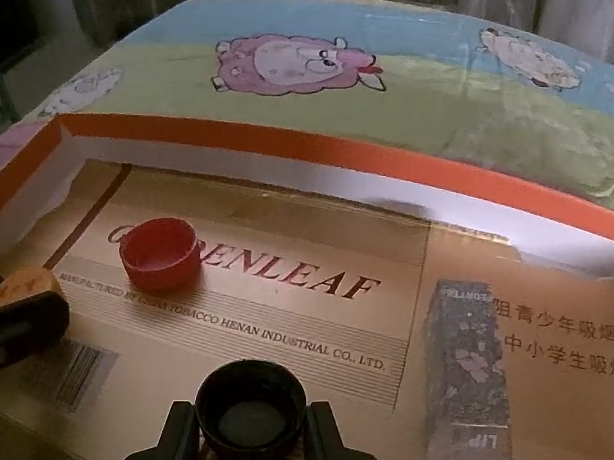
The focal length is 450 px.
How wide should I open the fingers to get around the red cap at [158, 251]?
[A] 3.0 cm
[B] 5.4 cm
A
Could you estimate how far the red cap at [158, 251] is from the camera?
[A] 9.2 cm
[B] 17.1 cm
B
